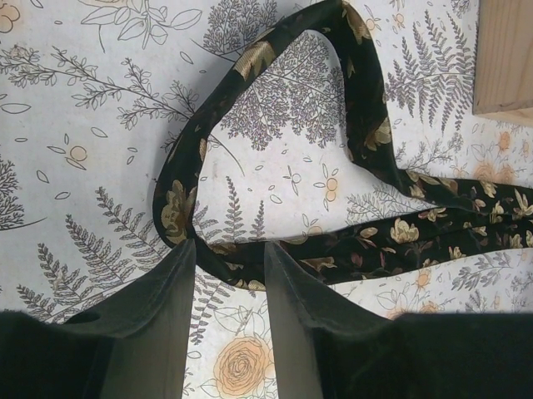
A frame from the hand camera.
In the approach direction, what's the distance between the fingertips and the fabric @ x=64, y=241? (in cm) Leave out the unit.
1.4

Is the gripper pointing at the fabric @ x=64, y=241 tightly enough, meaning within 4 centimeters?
no

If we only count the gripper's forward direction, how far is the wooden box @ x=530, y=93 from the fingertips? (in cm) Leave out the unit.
17.0

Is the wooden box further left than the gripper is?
no

